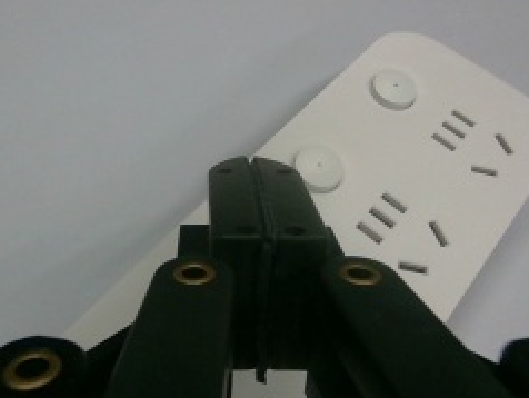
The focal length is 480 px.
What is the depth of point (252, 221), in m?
0.087
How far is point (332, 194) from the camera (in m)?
0.137
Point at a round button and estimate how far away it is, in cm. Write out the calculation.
Location: (318, 165)
Endpoints: (307, 144), (330, 190)
Apparent size = √((330 − 307)² + (190 − 144)²) = 51 px
Actual size ≈ 1.6 cm
Depth = focal length × actual size ÷ apparent size = 480 × 1.6 ÷ 51 = 15.1 cm
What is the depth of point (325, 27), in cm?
21.6
